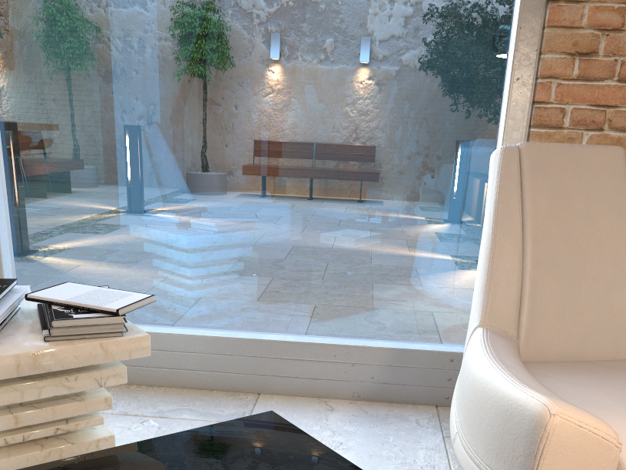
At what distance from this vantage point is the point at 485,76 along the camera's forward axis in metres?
2.42

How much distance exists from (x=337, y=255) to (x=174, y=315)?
685 millimetres

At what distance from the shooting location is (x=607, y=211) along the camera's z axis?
1.99 m

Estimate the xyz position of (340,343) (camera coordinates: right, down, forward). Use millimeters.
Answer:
(106, 412, 2543)

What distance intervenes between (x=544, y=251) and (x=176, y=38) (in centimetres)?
145

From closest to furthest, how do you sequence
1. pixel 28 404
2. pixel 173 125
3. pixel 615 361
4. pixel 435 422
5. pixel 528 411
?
pixel 528 411 → pixel 28 404 → pixel 615 361 → pixel 435 422 → pixel 173 125

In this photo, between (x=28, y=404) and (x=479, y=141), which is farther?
(x=479, y=141)

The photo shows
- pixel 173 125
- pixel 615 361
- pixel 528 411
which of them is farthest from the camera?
pixel 173 125

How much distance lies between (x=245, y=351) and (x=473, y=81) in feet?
4.14

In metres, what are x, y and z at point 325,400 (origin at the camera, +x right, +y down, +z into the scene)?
(0.05, 0.64, 2.55)

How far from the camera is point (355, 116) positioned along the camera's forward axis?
2.47 metres

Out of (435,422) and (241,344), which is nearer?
(435,422)

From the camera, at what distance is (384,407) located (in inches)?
98.6

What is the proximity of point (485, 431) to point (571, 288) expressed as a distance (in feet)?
2.34

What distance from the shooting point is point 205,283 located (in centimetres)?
261

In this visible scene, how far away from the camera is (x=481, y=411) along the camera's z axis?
4.63 ft

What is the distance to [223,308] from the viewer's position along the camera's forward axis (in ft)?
8.58

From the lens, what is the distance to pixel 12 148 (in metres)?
2.60

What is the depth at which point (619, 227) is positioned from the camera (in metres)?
1.99

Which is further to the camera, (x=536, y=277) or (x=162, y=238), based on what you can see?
(x=162, y=238)

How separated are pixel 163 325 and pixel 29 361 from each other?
3.81ft

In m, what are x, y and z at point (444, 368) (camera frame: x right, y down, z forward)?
(0.50, 0.50, 2.51)

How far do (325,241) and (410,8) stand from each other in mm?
822
